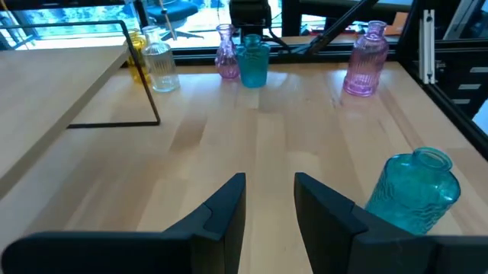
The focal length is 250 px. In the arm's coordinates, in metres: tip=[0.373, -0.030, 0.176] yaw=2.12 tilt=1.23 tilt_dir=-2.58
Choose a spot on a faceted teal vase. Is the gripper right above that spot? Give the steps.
Faceted teal vase: at (413, 189)
Spot straight below the gripper: below the image
Gap right in the image ≈ 0.135 m
Gap up in the image ≈ 0.067 m
Image right, in the arm's axes = (cos(yaw), sin(yaw)) = (cos(2.12), sin(2.12)) = (-0.522, 0.853)
Image up, in the arm's axes = (-sin(yaw), cos(yaw)) = (-0.853, -0.522)
Move = gap right × image right + gap up × image up = 0.135 × (-0.522, 0.853) + 0.067 × (-0.853, -0.522) = (-0.128, 0.080) m
New position = tip + move = (0.373, -0.030) + (-0.128, 0.080) = (0.245, 0.050) m
Length of the move = √((-0.128)² + 0.080²) = 0.151 m
Lined up (within 0.02 m)? 0.151 ≥ 0.02, so no
